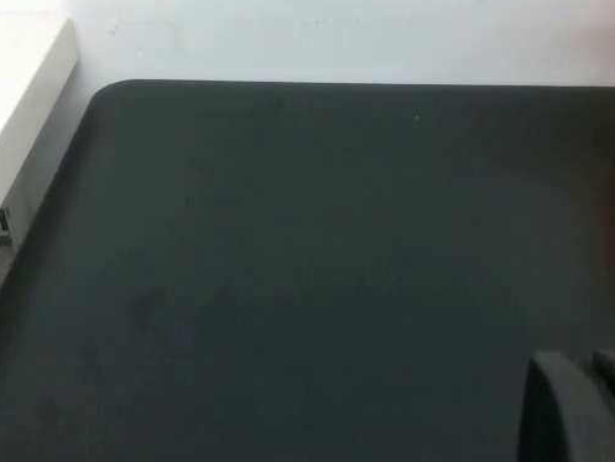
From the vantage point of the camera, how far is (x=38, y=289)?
1.280ft

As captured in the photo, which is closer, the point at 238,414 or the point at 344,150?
the point at 238,414

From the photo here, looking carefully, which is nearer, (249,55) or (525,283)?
(525,283)

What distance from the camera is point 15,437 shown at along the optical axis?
0.32 m

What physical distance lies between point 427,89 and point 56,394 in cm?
34.1

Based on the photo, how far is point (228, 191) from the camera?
456mm

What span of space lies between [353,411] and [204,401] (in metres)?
0.07

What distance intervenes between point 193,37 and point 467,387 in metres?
0.33

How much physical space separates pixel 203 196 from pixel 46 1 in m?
0.20

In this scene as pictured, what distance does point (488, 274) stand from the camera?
0.41 m

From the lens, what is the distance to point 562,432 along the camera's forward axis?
0.304 feet

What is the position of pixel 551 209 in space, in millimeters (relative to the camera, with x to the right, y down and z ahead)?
(144, -13, 446)

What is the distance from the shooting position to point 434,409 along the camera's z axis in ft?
1.11

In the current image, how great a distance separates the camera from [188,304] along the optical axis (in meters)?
0.38

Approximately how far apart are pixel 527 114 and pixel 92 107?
306mm

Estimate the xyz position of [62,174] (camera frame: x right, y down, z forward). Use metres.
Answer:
(-0.154, -0.036, 0.466)

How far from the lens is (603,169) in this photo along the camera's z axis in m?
0.48

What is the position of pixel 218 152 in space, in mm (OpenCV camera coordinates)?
(-58, -51, 486)

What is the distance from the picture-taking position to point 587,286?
0.40 metres

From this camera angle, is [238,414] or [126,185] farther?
[126,185]

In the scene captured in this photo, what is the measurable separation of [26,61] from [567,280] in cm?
36.1
